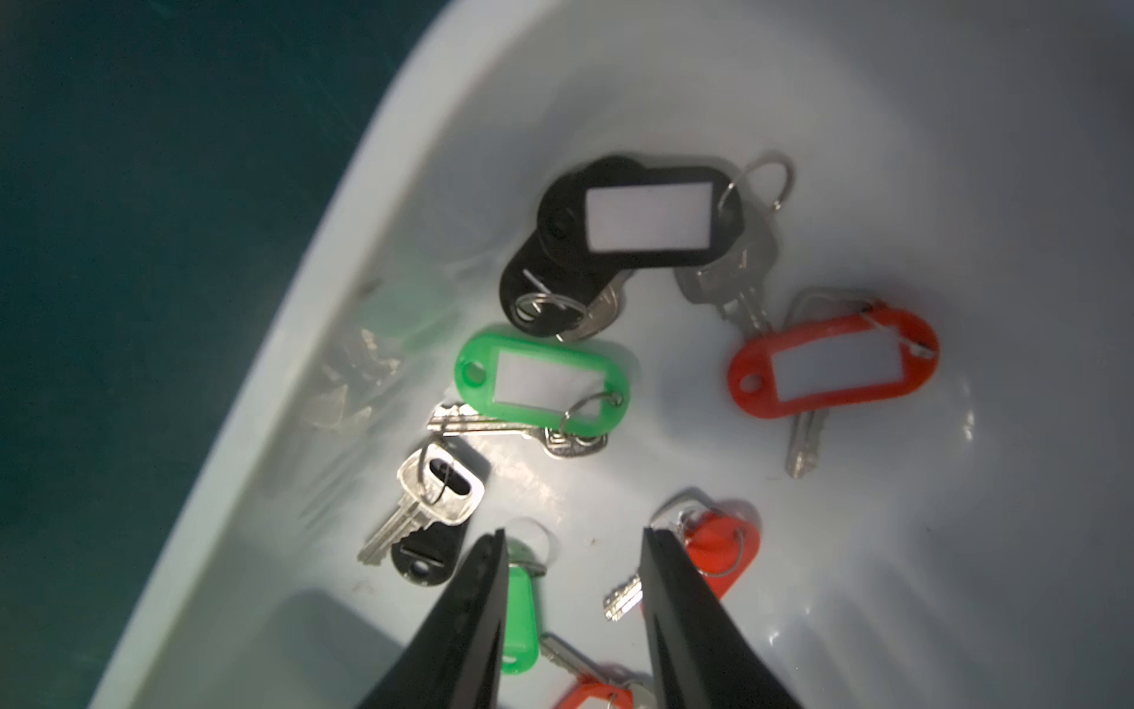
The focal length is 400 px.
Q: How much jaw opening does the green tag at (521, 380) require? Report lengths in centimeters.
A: Somewhere near 2.2cm.
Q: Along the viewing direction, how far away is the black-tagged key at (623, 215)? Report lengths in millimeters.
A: Around 94mm.
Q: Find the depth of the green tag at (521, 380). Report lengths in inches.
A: About 4.3in.
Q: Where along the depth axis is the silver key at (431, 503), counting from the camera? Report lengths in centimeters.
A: Approximately 12.4cm.
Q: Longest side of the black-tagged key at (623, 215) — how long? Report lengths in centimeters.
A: 4.8cm, roughly.
